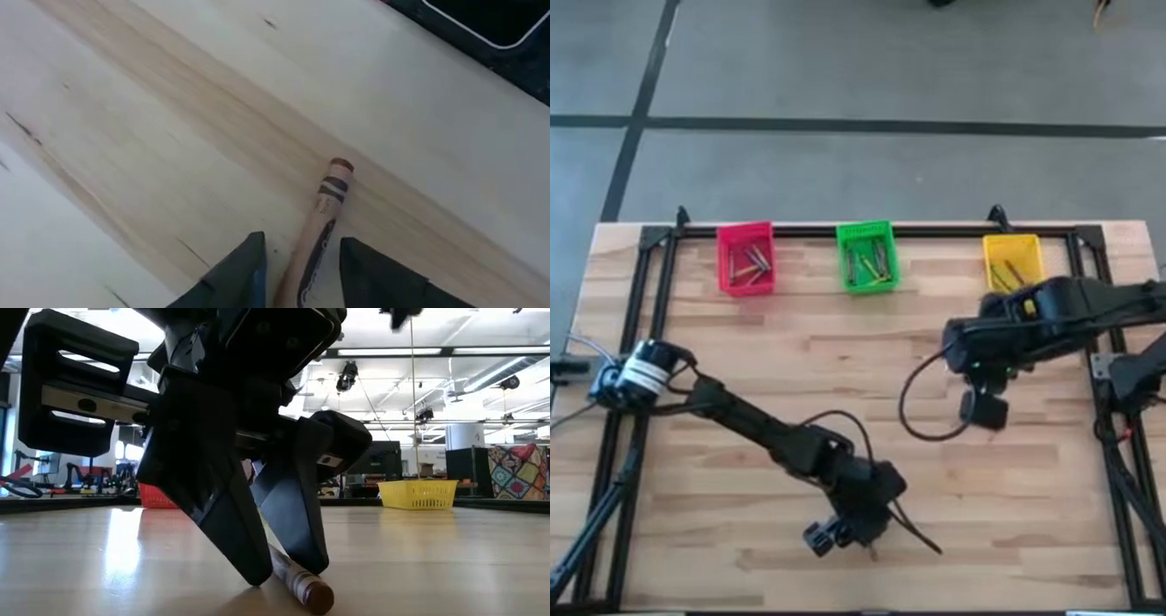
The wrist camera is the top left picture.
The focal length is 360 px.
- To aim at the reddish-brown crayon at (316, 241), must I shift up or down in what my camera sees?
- up
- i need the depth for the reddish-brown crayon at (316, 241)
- ~3.6 in
